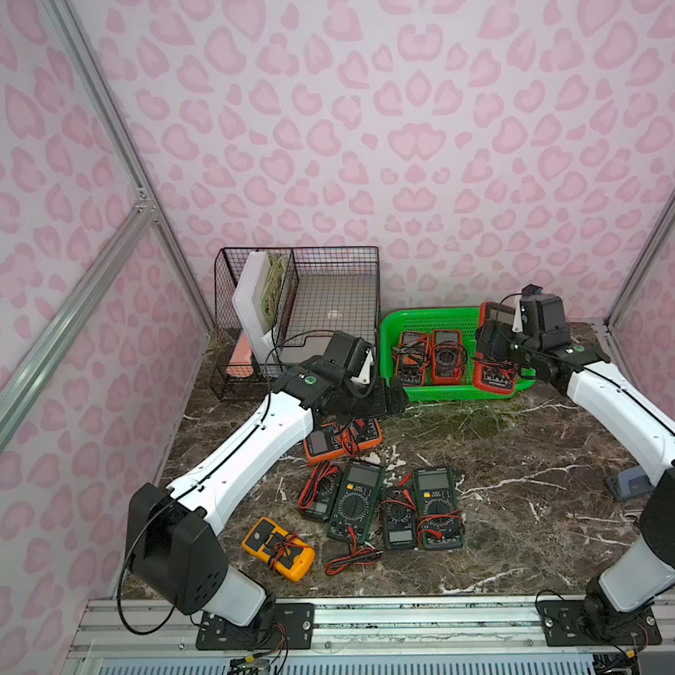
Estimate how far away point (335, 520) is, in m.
0.852
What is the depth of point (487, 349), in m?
0.794
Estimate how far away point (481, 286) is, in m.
1.180
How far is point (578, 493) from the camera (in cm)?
90.8
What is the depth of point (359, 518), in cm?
85.1
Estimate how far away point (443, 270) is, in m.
1.131
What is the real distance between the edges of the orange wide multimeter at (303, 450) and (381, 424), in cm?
18.5
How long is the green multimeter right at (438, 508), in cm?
16.7
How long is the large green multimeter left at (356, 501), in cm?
16.9
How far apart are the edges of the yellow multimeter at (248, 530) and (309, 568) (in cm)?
14.6
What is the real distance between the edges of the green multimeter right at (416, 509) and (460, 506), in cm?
9.1
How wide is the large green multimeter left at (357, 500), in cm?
9.4
